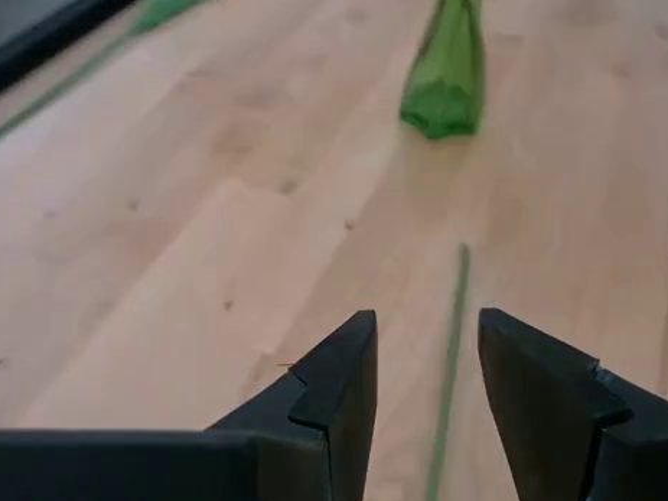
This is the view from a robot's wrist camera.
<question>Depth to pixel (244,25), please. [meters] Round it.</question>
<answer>0.43 m</answer>
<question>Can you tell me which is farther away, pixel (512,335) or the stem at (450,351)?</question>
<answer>the stem at (450,351)</answer>
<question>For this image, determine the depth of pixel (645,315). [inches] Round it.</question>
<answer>10 in</answer>
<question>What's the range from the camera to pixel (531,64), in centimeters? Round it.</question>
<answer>38 cm</answer>
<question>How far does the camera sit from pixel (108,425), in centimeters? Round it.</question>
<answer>24 cm</answer>
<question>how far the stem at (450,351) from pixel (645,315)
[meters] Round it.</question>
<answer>0.11 m</answer>
